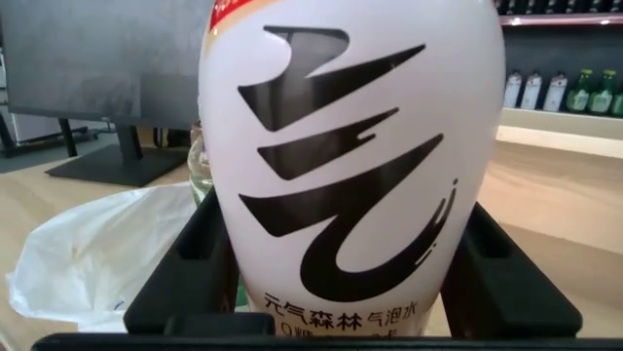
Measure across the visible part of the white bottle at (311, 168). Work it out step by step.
Real size ≈ 5.8 cm
Edge pixels: (210, 168), (484, 168)
Size in the image = 484 − 210 = 274 px
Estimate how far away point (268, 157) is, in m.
0.060
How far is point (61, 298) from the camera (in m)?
0.278
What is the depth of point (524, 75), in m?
1.622
